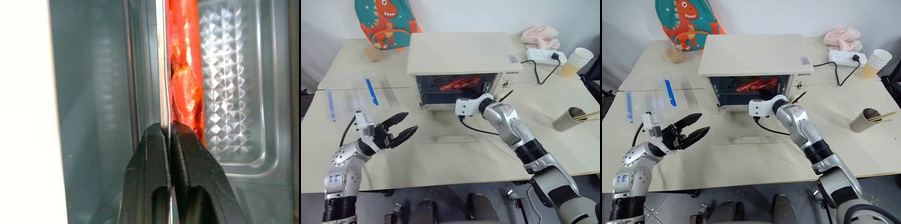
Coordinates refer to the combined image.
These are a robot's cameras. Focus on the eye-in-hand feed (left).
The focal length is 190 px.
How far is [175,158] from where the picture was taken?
69 mm

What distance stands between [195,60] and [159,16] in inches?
1.35

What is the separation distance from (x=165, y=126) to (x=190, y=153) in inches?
0.71

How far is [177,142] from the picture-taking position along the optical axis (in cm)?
7.2

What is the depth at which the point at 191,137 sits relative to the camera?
0.073 m

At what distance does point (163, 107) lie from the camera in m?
0.081

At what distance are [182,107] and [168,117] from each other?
2.5 centimetres

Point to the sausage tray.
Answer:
[162,70]

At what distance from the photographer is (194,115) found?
0.340ft

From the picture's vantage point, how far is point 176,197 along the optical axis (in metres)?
0.065

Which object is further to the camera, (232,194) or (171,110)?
(171,110)

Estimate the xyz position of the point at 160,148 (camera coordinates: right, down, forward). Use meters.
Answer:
(0.005, 0.014, 0.069)

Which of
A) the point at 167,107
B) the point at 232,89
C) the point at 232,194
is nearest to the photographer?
the point at 232,194

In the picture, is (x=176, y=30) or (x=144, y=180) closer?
(x=144, y=180)

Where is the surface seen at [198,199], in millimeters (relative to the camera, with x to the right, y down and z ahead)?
(16, 27, 57)

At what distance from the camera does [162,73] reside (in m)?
0.082

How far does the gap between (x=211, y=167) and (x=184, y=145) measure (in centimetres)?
1.2

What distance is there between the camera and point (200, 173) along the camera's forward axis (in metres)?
0.059
